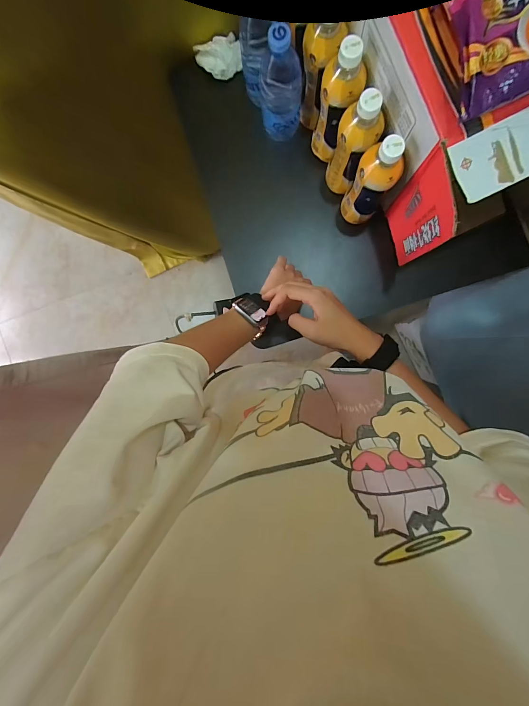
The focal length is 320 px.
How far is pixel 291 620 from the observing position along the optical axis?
15.6 cm

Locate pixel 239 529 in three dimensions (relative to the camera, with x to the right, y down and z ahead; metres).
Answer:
(-0.015, 0.103, 0.186)

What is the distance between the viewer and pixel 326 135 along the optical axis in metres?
0.55

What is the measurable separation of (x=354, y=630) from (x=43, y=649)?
0.14 metres

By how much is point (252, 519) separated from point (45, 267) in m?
1.65

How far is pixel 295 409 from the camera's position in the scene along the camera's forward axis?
10.39 inches

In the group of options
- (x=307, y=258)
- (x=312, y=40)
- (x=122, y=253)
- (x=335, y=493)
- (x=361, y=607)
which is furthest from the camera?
(x=122, y=253)

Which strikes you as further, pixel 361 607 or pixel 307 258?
pixel 307 258

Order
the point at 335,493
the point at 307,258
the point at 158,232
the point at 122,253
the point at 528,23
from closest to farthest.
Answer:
1. the point at 335,493
2. the point at 528,23
3. the point at 307,258
4. the point at 158,232
5. the point at 122,253

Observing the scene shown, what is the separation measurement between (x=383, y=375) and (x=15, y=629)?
1.024ft

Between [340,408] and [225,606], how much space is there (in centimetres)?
17.3

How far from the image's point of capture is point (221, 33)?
1.995 ft

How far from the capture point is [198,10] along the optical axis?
586 millimetres

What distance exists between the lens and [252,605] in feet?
0.52

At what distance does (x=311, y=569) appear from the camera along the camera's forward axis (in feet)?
0.58

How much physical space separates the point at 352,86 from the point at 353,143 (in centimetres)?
7.1

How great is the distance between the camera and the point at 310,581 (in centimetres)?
17.2

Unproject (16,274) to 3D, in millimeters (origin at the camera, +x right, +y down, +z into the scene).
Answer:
(-1125, -357, 1439)

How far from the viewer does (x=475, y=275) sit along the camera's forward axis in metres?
0.65

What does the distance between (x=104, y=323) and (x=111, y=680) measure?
1.46 metres

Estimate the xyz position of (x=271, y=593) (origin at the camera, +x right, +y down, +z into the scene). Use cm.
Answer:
(0.4, 12.5, 16.5)

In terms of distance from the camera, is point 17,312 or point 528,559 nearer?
point 528,559

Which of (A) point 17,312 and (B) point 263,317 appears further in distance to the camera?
(A) point 17,312
